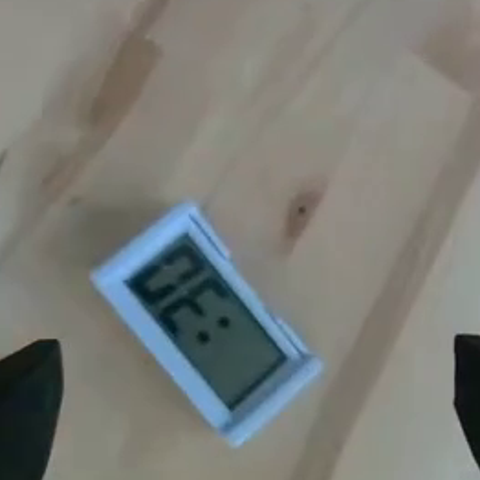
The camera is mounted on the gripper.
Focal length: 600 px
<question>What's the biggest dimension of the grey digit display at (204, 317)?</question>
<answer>4.5cm</answer>
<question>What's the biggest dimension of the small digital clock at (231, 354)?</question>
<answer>6.1cm</answer>
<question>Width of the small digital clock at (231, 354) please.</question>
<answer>3.2cm</answer>
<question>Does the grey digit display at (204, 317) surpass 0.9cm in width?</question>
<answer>Yep</answer>
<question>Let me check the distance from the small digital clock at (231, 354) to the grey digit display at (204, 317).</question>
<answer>1.3cm</answer>
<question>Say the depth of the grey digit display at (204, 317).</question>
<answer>16.5cm</answer>
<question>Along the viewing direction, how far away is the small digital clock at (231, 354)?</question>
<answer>16.6cm</answer>
